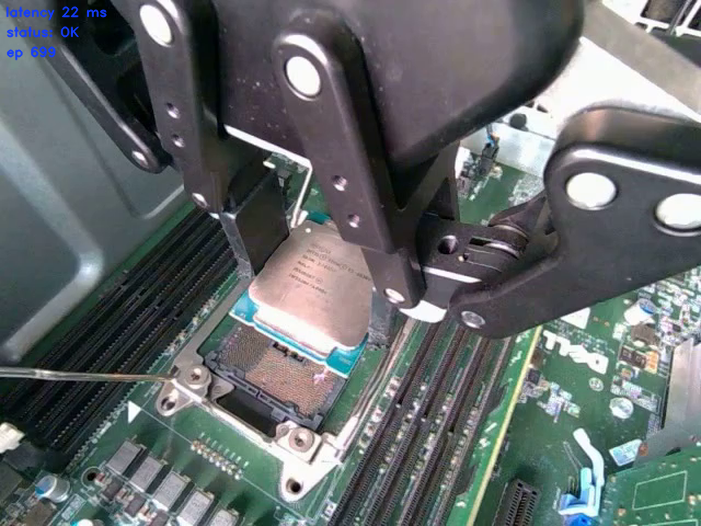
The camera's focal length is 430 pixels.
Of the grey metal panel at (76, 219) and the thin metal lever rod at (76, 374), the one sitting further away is the grey metal panel.
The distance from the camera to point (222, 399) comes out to 16 cm.
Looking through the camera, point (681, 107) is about 5 cm away.
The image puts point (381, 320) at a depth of 13 cm.
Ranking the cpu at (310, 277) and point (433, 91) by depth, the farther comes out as the cpu at (310, 277).
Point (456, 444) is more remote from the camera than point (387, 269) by 5 cm.
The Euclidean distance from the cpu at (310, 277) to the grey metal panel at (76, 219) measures 10 cm.
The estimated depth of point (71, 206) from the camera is 17 cm.
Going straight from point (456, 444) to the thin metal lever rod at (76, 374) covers 12 cm.
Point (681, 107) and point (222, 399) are 16 cm apart.
